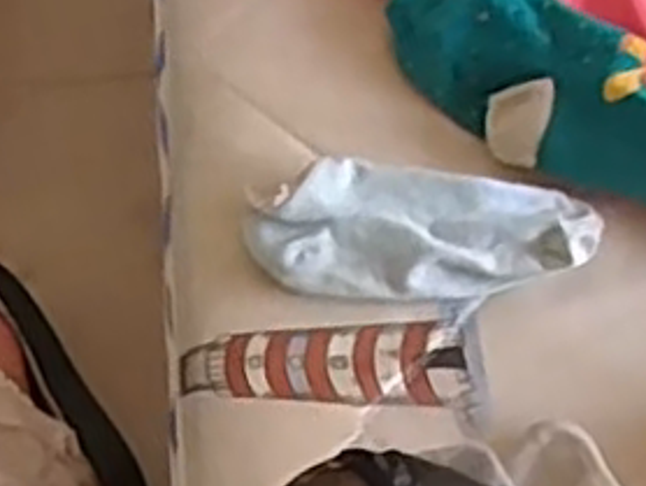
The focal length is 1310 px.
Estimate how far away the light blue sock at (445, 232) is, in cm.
64.1
